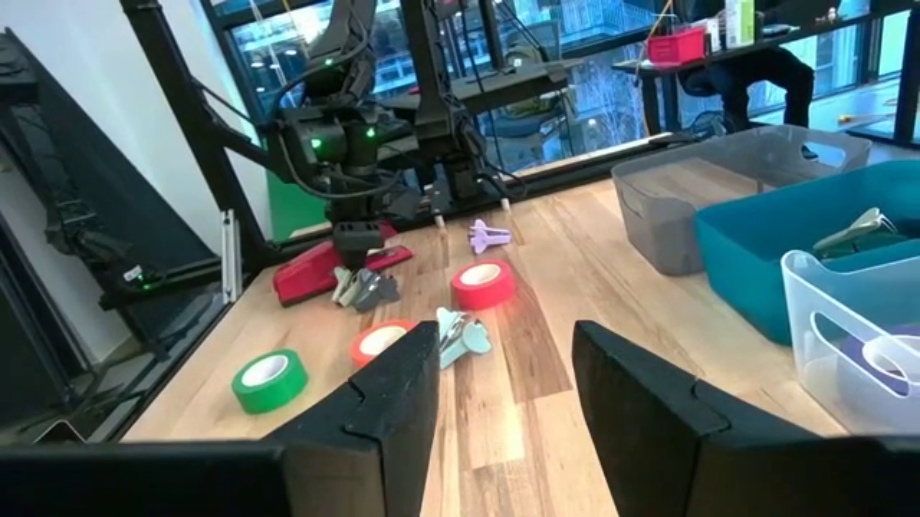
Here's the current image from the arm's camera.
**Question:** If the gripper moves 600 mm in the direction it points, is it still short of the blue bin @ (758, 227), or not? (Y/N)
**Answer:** N

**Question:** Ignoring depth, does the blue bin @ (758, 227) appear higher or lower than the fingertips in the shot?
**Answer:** higher

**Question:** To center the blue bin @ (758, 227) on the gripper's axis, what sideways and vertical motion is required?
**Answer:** right: 241 mm / down: 60 mm

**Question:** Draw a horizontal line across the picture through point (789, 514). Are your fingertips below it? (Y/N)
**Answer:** N

